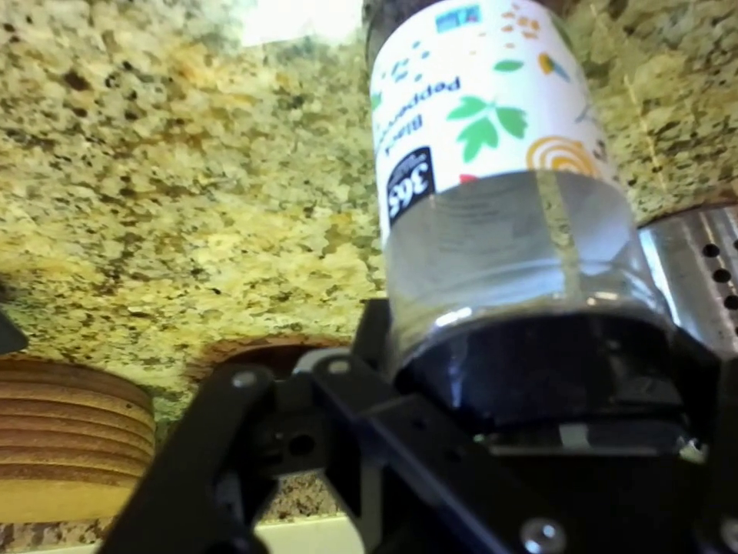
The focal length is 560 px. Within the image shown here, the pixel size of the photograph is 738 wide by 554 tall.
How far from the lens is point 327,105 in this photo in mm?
227

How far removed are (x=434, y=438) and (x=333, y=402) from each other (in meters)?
0.027

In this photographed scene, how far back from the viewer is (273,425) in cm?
10.1

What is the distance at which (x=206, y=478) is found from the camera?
88 mm

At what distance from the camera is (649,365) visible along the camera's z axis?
0.364 ft

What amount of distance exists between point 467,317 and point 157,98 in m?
0.164

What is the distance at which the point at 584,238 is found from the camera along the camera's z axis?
0.407ft

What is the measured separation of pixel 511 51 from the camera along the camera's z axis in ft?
0.485

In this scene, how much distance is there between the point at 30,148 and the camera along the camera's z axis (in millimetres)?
241

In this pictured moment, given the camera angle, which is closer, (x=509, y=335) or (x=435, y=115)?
(x=509, y=335)

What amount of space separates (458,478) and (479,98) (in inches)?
3.85

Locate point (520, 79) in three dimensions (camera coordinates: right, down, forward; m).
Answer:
(0.039, -0.051, 0.144)

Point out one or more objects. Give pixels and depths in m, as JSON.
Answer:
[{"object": "white leaf-printed label", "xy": [486, 101], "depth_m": 0.141}]

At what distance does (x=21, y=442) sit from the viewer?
1.277 feet

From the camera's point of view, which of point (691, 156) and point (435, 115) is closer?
point (435, 115)

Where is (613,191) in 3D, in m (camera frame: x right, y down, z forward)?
(0.061, -0.022, 0.138)

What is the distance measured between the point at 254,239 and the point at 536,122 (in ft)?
0.650
